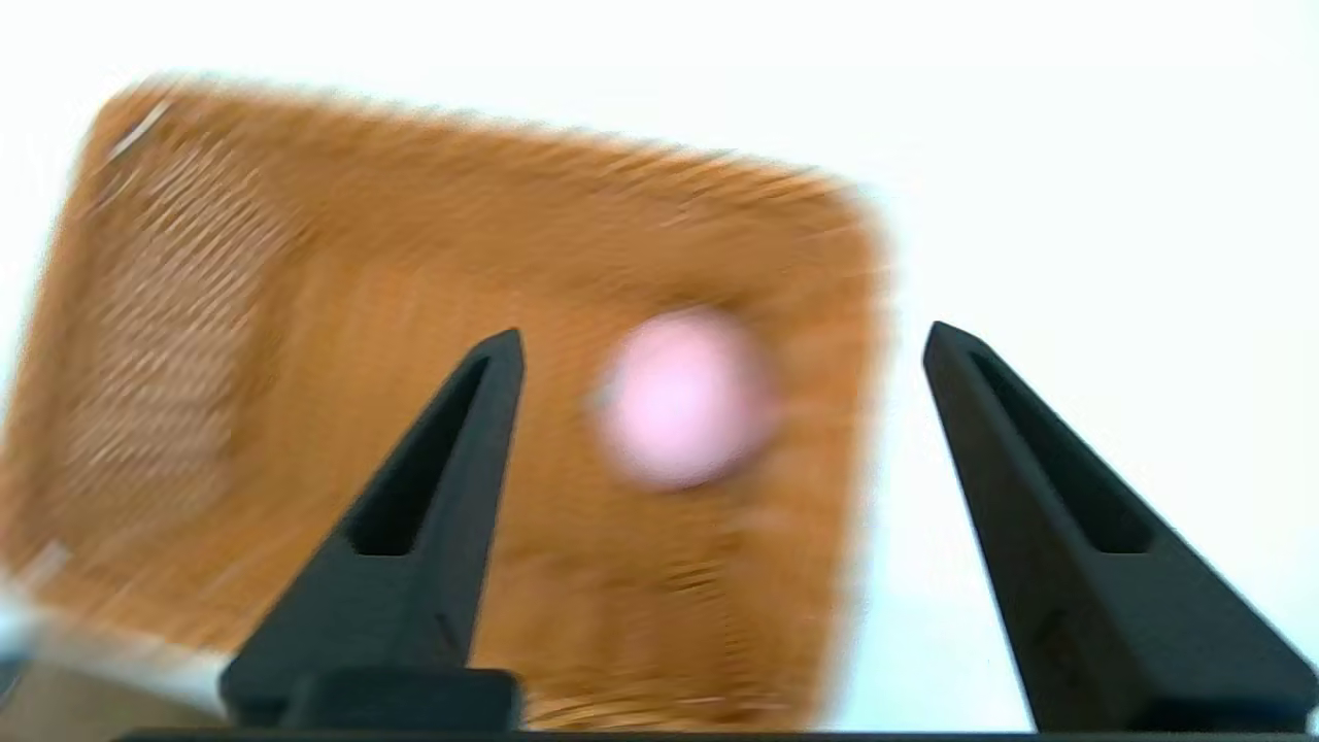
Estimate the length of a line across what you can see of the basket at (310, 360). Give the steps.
True span ≈ 30.5 cm
Opposite edges: (23, 350), (857, 476)
Span in the image = sqrt((857 - 23)^2 + (476 - 350)^2) = 843 px
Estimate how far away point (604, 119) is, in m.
0.337
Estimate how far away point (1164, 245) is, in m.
0.306
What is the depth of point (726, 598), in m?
0.295
